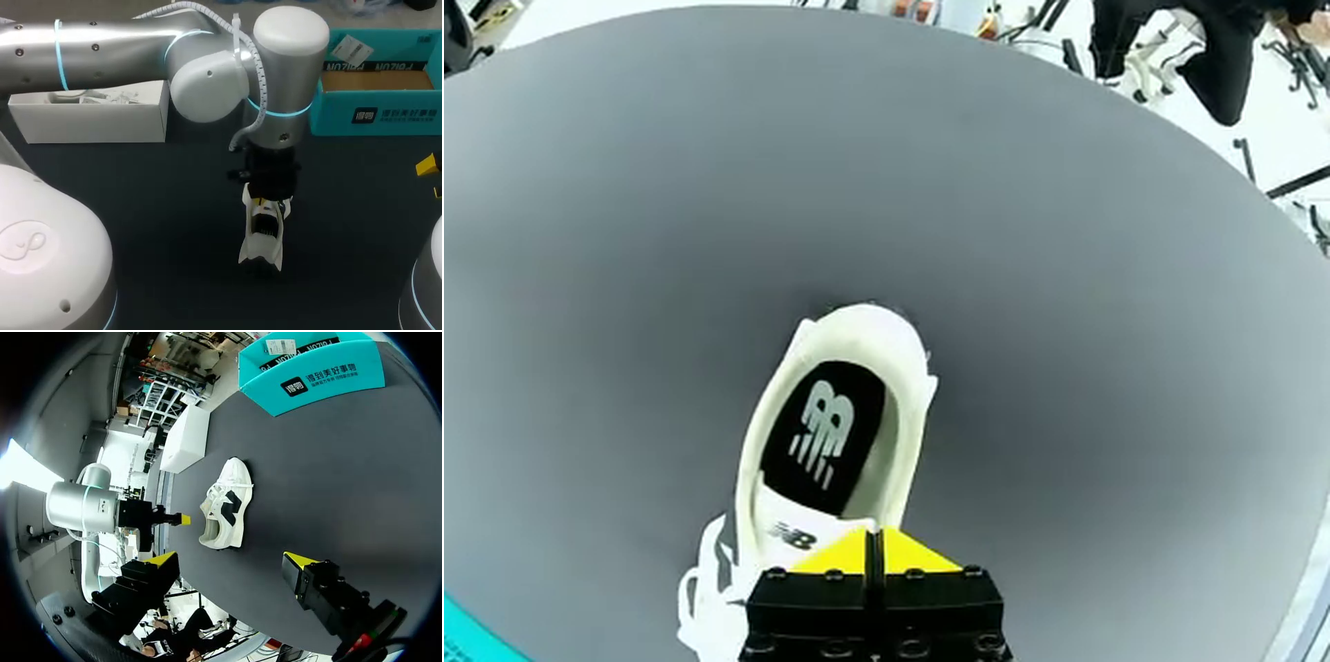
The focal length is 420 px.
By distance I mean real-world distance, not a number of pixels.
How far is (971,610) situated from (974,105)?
0.330 metres

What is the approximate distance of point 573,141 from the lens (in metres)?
0.259

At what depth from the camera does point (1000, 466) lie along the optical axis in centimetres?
26.3

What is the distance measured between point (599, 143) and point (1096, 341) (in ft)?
1.411

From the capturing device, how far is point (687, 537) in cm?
23.7

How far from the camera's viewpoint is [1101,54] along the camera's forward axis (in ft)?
3.312

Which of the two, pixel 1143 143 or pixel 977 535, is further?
pixel 1143 143

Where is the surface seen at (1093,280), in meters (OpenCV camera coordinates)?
(0.157, -0.041, 0.285)

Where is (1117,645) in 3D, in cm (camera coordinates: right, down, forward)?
(22.1, 28.5, 25.5)

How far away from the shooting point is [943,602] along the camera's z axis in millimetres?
69

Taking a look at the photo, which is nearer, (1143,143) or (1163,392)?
(1163,392)

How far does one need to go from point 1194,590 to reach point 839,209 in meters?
0.483

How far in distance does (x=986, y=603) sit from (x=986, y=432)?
0.202 m

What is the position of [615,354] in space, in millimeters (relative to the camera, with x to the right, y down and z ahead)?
(-192, 12, 247)

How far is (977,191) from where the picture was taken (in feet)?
0.926

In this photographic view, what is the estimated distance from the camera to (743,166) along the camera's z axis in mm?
269

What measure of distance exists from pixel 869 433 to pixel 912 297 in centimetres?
9.5

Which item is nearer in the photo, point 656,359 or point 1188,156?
point 656,359

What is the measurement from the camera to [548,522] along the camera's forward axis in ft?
0.736

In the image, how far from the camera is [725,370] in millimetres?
253

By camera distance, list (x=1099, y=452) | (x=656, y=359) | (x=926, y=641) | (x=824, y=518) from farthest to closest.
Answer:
(x=1099, y=452), (x=656, y=359), (x=824, y=518), (x=926, y=641)

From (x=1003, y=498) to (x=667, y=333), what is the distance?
25.8cm

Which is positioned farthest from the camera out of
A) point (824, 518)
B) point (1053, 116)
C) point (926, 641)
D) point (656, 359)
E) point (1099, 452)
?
point (1053, 116)
